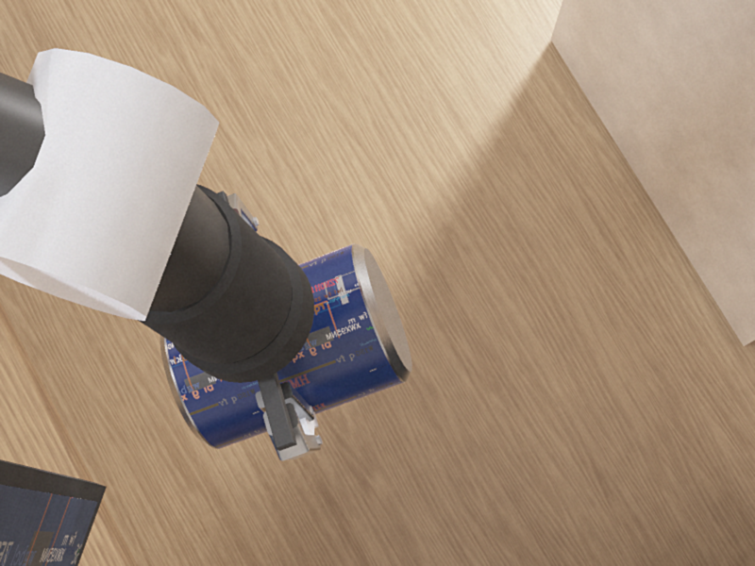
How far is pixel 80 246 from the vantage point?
1.453 ft

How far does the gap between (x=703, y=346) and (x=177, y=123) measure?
1.32 metres

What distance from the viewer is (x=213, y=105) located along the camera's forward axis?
1752mm

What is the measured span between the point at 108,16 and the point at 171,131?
137.9 centimetres

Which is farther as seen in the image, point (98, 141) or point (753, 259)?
point (753, 259)

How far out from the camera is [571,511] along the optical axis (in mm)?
1648

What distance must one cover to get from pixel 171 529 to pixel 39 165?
125.5cm

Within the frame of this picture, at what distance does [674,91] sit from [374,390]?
0.88 m

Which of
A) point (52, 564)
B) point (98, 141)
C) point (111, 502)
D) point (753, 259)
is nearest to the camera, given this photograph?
point (98, 141)

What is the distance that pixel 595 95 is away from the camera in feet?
5.62

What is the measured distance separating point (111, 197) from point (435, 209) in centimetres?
128.7

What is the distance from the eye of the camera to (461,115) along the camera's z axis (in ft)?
5.73

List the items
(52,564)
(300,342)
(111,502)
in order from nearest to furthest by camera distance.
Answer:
1. (300,342)
2. (52,564)
3. (111,502)

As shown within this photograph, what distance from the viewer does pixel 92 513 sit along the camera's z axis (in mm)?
732

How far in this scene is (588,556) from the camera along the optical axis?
1638 millimetres

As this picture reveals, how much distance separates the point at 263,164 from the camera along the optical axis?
1736 mm

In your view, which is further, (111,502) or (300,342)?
(111,502)

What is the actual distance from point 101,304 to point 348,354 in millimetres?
196

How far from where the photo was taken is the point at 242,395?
2.171 ft

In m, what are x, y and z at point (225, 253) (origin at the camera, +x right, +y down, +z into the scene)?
(-0.059, -0.012, 0.533)

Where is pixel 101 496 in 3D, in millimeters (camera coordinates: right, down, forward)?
(-150, 116, 741)

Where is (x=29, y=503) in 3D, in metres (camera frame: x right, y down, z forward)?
(-0.153, 0.097, 0.602)

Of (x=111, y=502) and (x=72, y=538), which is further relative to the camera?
(x=111, y=502)
